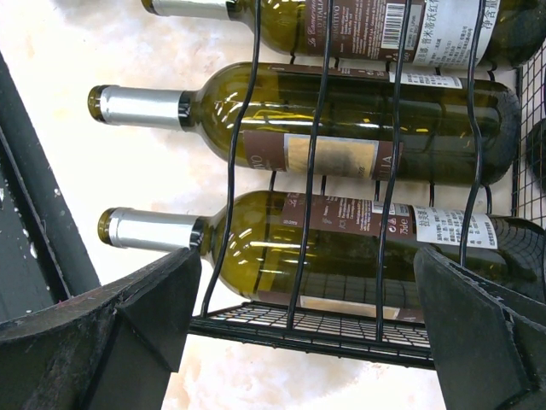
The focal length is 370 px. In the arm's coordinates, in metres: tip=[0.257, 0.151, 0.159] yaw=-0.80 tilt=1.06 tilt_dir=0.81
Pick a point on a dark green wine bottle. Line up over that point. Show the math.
Dark green wine bottle: at (367, 30)
Spot straight below the gripper: (314, 265)
Gap right in the picture: about 0.036 m
Gap up in the picture: about 0.158 m
Picture right, in the arm's axes = (cos(yaw), sin(yaw)) = (cos(-0.80), sin(-0.80)) = (0.697, -0.717)
Picture up, in the arm's axes = (-sin(yaw), cos(yaw)) = (0.717, 0.697)
Move = gap right * picture right + gap up * picture up = 0.036 * (0.697, -0.717) + 0.158 * (0.717, 0.697) = (0.138, 0.084) m
Goal = tip + move = (0.257, 0.151) + (0.138, 0.084) = (0.395, 0.235) m
Distance to move = sqrt(0.138^2 + 0.084^2) = 0.162 m
Lined up already (within 0.02 m)? 0.162 >= 0.02, so no
